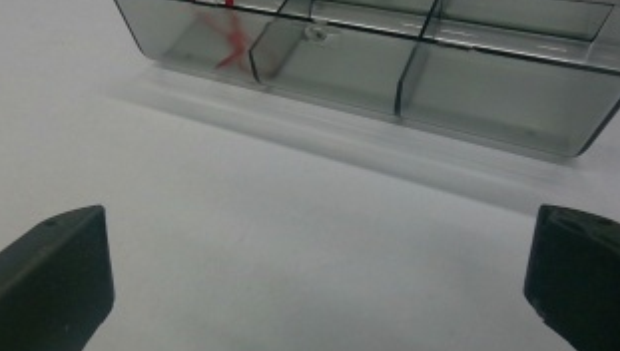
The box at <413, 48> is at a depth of 13.7 centimeters.
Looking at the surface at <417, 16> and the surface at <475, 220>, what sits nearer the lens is the surface at <475, 220>.
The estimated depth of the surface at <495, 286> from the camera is 13.4 centimeters.
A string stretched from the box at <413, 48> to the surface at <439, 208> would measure 5.3 centimeters.
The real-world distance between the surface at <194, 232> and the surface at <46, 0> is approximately 20.1 centimeters.
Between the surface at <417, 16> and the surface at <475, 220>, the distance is 10.2 centimeters.
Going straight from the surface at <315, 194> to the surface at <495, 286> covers 6.5 centimeters.
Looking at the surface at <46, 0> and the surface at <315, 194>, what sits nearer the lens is the surface at <315, 194>.
